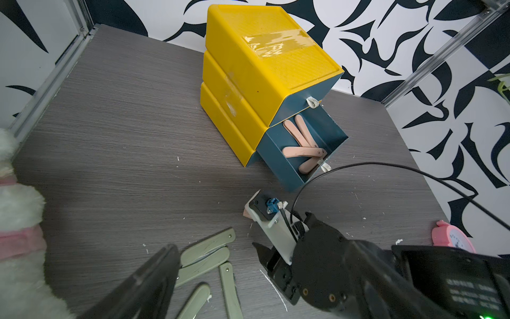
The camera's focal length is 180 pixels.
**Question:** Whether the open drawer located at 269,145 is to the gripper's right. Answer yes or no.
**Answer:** Yes

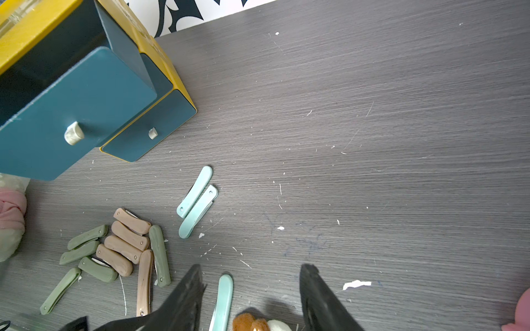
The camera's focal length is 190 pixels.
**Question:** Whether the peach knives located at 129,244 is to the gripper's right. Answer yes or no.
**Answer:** No

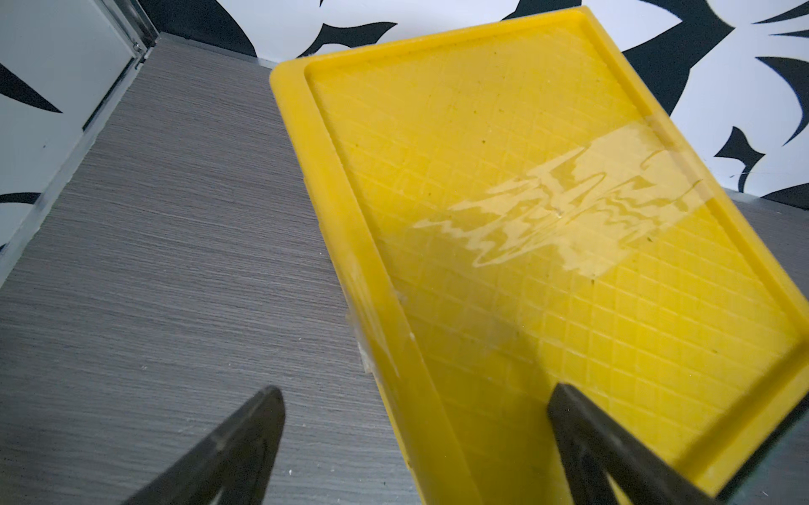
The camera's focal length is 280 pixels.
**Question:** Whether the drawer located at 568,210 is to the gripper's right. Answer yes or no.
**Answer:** Yes

